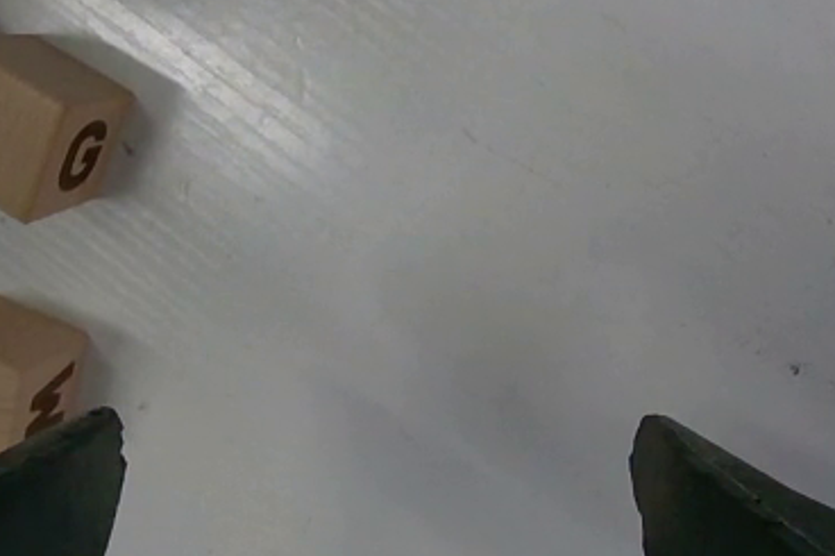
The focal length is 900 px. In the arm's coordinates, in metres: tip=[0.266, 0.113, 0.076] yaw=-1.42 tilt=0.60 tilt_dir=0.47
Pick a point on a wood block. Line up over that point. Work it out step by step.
Wood block: at (21, 123)
Going straight down, the gripper lands at: (446, 315)
Offset right in the image ~ -0.085 m
Offset up in the image ~ 0.045 m
Image right, in the arm's axes = (cos(yaw), sin(yaw)) = (cos(-1.42), sin(-1.42)) = (0.150, -0.989)
Image up, in the arm's axes = (-sin(yaw), cos(yaw)) = (0.989, 0.150)
Move = offset right * image right + offset up * image up = -0.085 * (0.150, -0.989) + 0.045 * (0.989, 0.150) = (0.032, 0.091) m
Target = tip + move = (0.266, 0.113) + (0.032, 0.091) = (0.298, 0.204) m
Distance to move = sqrt(0.032**2 + 0.091**2) = 0.096 m
Lined up already (within 0.02 m)? 0.096 >= 0.02, so no
